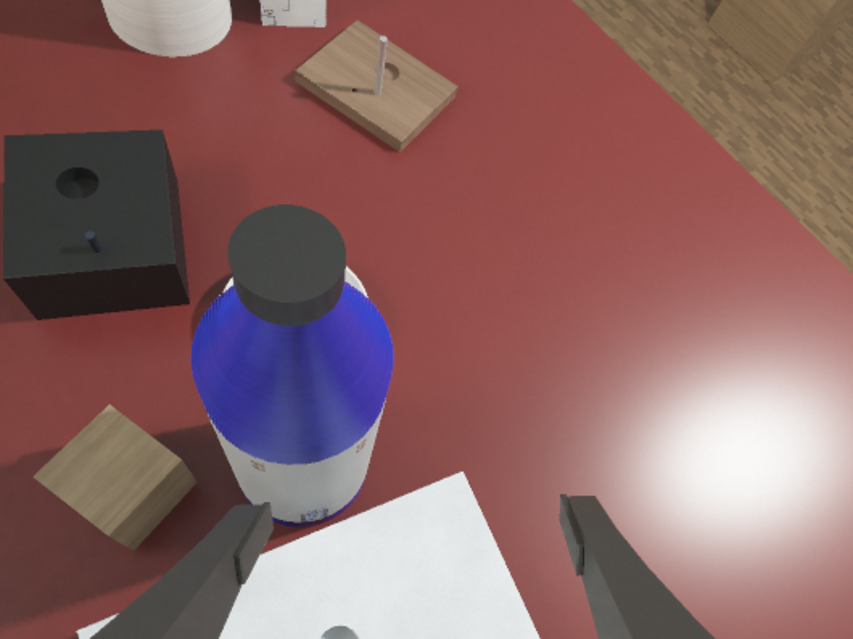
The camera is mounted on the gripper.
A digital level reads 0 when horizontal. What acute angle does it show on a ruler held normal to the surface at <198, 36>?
0°
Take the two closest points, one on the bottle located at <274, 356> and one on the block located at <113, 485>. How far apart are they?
2 centimetres
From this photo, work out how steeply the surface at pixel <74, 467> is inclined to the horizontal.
0°
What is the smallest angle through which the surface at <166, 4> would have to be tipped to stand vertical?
0°
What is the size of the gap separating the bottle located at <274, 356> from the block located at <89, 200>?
8 centimetres
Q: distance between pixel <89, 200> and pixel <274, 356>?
23 centimetres
